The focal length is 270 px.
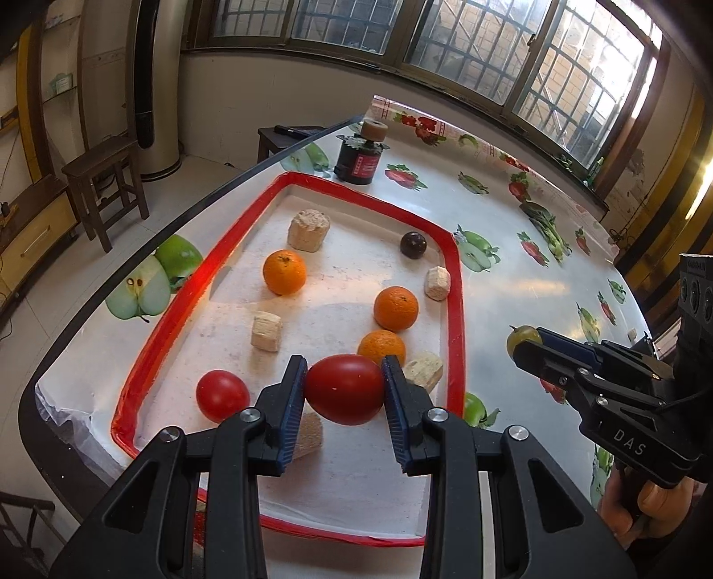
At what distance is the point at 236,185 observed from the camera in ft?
0.921

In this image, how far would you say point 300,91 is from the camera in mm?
1185

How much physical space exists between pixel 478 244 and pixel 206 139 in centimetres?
193.7

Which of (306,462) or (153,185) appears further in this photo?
(153,185)

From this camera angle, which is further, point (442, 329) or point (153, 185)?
point (153, 185)

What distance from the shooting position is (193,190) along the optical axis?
144.7cm

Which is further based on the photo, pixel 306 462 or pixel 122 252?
pixel 122 252

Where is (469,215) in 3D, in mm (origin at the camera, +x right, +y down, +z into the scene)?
(207, -124, 401)

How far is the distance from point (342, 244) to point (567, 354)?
221 millimetres

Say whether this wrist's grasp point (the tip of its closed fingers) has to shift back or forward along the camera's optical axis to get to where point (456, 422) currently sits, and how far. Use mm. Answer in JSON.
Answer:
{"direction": "back", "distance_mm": 58}

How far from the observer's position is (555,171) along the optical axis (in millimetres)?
988

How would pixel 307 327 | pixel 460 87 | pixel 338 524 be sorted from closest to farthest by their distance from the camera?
pixel 338 524 → pixel 307 327 → pixel 460 87

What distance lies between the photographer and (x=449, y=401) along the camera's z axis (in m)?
0.179

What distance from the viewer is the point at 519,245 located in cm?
39.6

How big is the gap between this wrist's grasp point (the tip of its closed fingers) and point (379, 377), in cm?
2.8

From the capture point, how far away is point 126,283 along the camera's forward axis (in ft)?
0.533

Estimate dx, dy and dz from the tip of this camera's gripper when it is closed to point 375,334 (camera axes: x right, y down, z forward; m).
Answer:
(0.023, -0.006, 0.057)

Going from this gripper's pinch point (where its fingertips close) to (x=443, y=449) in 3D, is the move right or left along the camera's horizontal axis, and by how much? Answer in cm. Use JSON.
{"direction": "right", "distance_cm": 2.8}

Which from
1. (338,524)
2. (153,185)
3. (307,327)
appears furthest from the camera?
(153,185)

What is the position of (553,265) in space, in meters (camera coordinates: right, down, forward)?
(0.395, -0.050, 0.401)

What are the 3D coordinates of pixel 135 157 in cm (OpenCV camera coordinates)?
(-102.1, -66.4, 94.8)

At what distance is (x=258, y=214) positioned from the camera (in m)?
0.245

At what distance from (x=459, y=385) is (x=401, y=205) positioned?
0.258 m

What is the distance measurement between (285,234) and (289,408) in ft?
0.666

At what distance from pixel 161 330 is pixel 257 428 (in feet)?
0.370

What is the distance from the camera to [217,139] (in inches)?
60.36

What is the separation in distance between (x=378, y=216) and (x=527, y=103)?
1482mm
